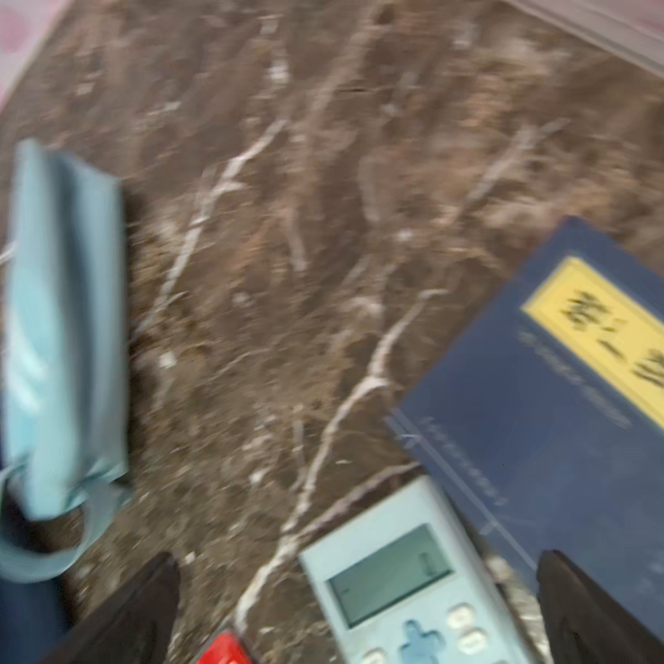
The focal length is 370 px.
For the navy book to be deleted by the crop, which half of the frame should be trimmed off, left or right?
Answer:
right
Which image half, right or left, should the arm drop a lid in so it shares a side with the bag @ [65, 381]?
Answer:
left
